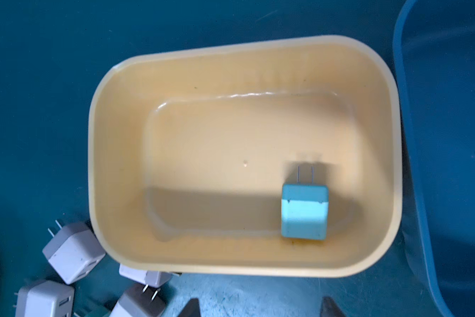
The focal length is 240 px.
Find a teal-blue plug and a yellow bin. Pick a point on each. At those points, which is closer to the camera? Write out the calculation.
Teal-blue plug: pixel (303, 197), depth ~ 21.0 cm
Yellow bin: pixel (209, 122), depth ~ 24.9 cm
Comparison: 21.0 < 24.9
Answer: teal-blue plug
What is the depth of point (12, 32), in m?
0.29
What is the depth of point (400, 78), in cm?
17.2
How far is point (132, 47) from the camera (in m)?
0.27
